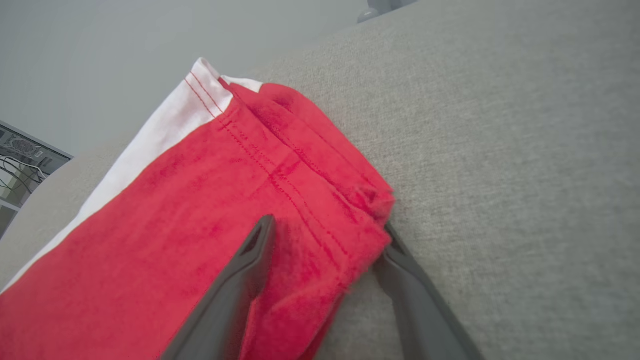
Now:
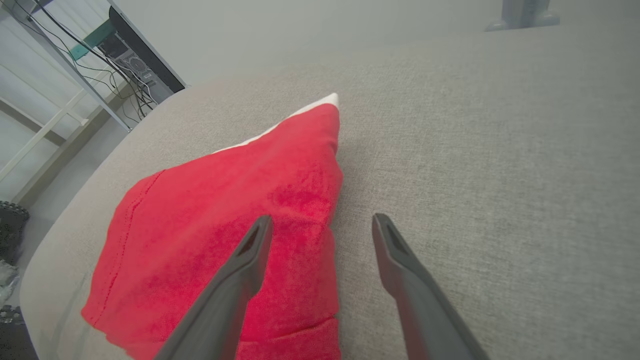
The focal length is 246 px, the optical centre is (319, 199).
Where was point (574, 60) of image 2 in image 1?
[425, 52]
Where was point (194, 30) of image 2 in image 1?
[57, 97]
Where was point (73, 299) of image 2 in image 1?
out of view
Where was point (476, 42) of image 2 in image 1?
[320, 52]
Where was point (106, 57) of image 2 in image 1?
out of view
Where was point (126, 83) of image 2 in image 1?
[23, 165]
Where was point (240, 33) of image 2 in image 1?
[108, 86]
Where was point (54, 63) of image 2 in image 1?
out of view
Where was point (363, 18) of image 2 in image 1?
[231, 38]
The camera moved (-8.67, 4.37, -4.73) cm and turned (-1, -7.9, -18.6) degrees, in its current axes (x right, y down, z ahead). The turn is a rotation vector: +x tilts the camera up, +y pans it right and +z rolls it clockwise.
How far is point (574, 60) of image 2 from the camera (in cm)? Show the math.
Match in image 1: (425, 52)
Lens distortion: too large to triangulate
Estimated depth ≈ 16.8 cm
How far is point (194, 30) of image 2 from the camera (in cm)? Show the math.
Match in image 1: (57, 97)
Lens distortion: too large to triangulate
Estimated depth ≈ 67.5 cm
